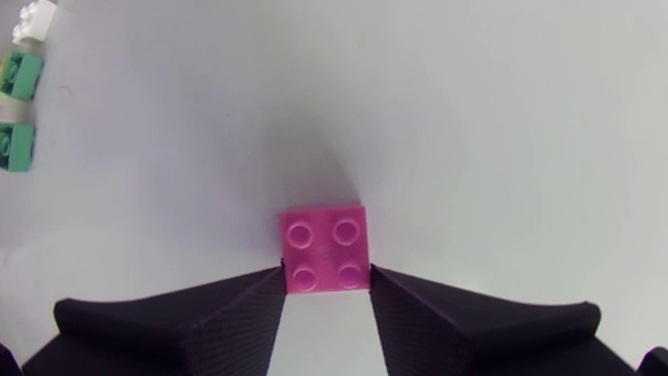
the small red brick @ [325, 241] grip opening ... 1.3 inches
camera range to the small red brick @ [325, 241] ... 4.6 inches
